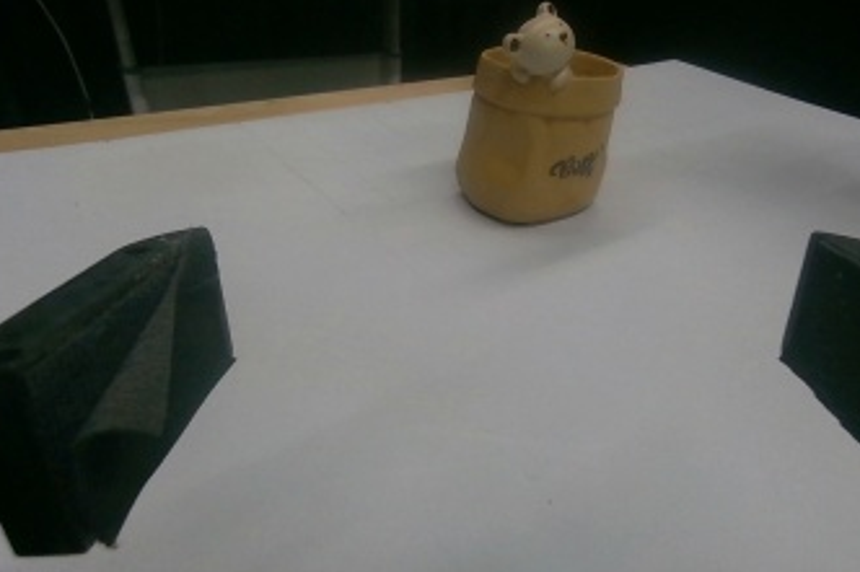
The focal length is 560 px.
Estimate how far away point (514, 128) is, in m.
0.275
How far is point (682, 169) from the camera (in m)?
0.396
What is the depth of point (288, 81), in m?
1.705
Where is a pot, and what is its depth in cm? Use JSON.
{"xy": [540, 143], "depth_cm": 27.6}
